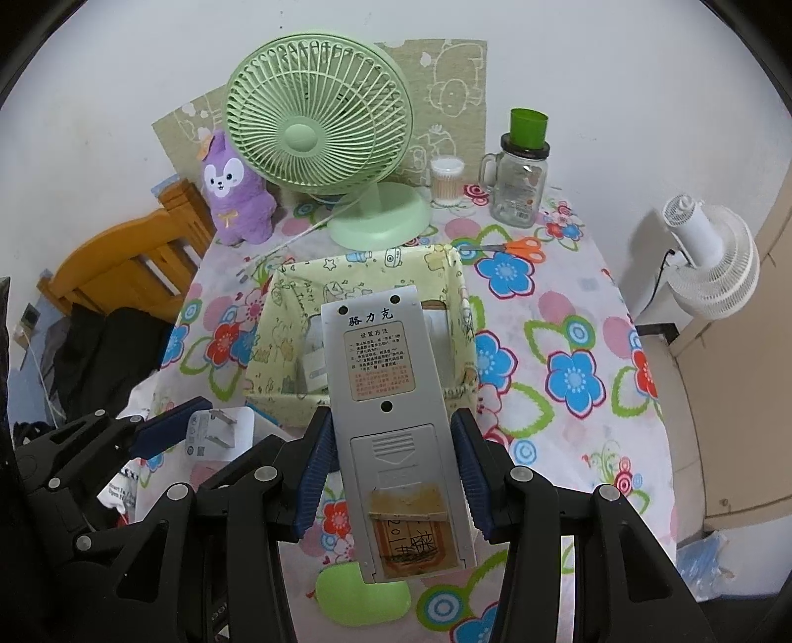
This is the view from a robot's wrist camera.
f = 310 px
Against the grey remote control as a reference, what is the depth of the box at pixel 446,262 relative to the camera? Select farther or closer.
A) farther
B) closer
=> A) farther
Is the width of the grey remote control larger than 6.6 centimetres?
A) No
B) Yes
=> A) No
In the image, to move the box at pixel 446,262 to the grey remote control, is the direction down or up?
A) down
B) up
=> A) down
